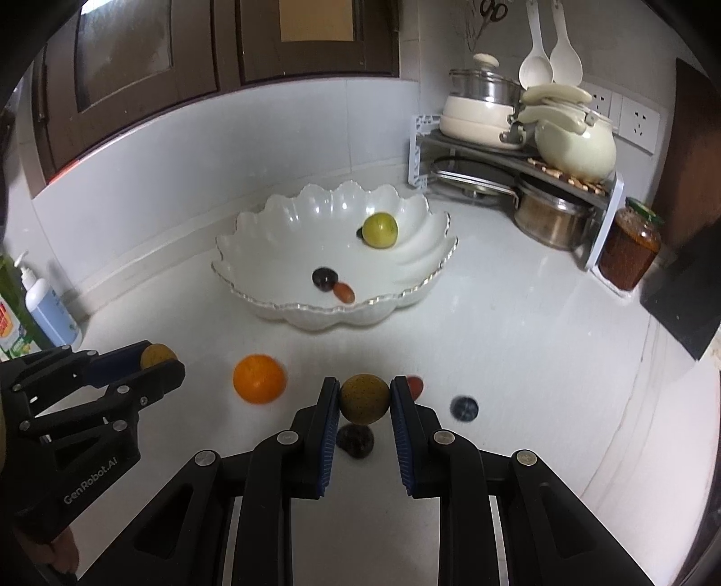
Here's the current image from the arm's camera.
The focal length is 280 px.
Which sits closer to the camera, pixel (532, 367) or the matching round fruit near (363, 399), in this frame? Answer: the matching round fruit near (363, 399)
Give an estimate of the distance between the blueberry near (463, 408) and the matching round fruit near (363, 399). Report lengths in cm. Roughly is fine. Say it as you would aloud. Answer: thirteen centimetres
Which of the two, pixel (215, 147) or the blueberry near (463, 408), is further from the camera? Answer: pixel (215, 147)
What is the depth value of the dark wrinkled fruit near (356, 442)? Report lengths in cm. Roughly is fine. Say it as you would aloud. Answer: eighteen centimetres
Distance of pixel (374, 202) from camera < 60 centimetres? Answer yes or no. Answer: yes
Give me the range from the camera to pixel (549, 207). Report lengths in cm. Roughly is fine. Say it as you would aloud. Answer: thirty-five centimetres
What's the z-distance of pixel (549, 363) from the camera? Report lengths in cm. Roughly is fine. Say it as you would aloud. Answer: twenty-four centimetres
